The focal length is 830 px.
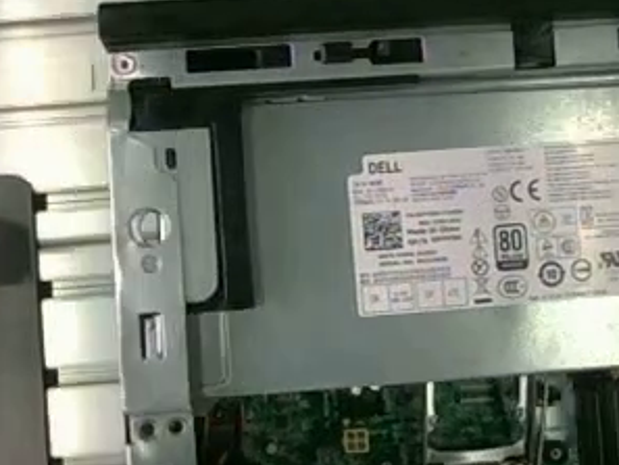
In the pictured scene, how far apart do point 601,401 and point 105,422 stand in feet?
0.713

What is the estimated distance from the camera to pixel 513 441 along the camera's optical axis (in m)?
0.369

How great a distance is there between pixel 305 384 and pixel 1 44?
23.6cm

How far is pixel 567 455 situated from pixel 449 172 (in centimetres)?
20.1

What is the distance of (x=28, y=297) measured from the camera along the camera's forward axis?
1.169 ft

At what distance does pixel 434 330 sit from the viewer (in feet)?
0.731

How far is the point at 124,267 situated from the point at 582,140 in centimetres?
12.6

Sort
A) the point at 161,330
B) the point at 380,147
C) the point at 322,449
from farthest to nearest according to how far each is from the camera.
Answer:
the point at 322,449, the point at 380,147, the point at 161,330

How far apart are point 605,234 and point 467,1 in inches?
2.86

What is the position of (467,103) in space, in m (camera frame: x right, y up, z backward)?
(0.042, 0.034, -0.224)

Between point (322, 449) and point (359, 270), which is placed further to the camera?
point (322, 449)

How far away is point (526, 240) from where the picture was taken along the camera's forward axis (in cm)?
22.6

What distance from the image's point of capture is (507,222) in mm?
225

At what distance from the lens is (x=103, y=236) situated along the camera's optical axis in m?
0.366

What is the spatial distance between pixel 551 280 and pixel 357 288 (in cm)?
5.2

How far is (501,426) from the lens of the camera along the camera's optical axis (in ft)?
1.209

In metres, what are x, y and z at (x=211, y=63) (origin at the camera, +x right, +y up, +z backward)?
(-0.025, 0.043, -0.208)

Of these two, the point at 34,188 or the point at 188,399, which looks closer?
the point at 188,399

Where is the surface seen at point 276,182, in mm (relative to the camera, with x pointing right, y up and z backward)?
(-9, 13, -219)

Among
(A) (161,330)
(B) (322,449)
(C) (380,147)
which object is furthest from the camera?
(B) (322,449)

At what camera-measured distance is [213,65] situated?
0.208 metres

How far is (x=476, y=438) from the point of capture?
0.367 metres
